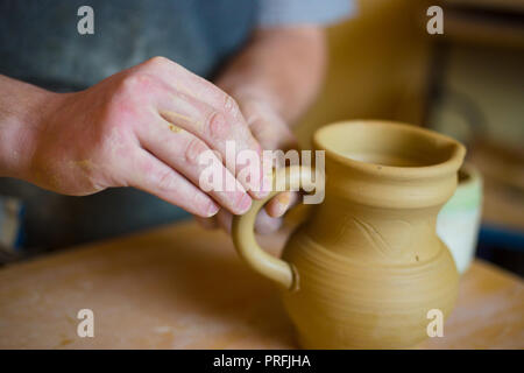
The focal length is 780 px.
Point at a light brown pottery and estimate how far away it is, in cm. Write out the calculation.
Position in the image: (366, 238)
Edges: (326, 347), (408, 126)
Apparent size = √((408 - 326)² + (347 - 126)²) = 236 px
Actual size ≈ 15.8 cm
Depth = focal length × actual size / apparent size = 780 × 15.8 / 236 = 52.2 cm
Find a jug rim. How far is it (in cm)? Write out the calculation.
Position in the image: (389, 169)
Edges: (313, 140), (462, 159)
Apparent size = √((462 - 313)² + (159 - 140)²) = 150 px
Actual size ≈ 9.7 cm
Depth = focal length × actual size / apparent size = 780 × 9.7 / 150 = 50.4 cm
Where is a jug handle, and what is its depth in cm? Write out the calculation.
Position in the image: (248, 232)
Edges: (260, 273), (284, 168)
Apparent size = √((284 - 260)² + (273 - 168)²) = 108 px
Actual size ≈ 7.3 cm
Depth = focal length × actual size / apparent size = 780 × 7.3 / 108 = 52.7 cm
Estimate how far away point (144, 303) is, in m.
0.60
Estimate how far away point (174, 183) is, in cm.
49.2
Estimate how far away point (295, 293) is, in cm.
54.0
